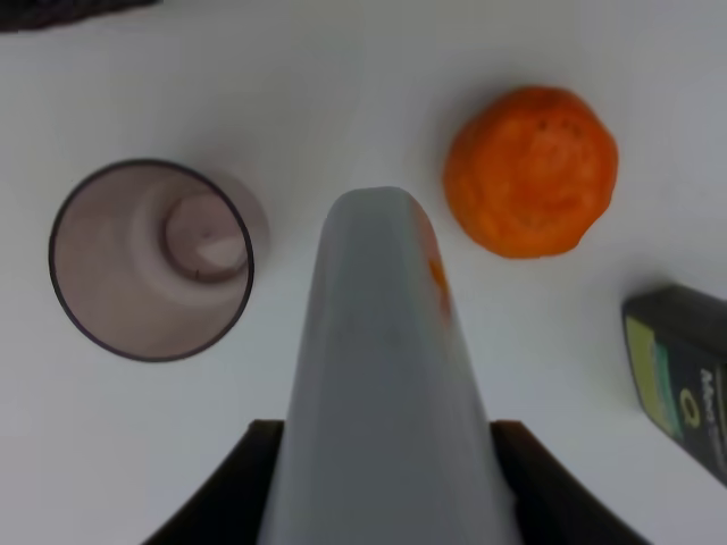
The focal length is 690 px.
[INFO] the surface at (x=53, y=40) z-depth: 31.8 cm
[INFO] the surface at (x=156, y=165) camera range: 24.2 cm
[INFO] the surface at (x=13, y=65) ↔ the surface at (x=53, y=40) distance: 2.2 cm
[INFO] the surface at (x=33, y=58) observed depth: 31.9 cm
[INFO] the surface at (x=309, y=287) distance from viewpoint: 34.8 cm
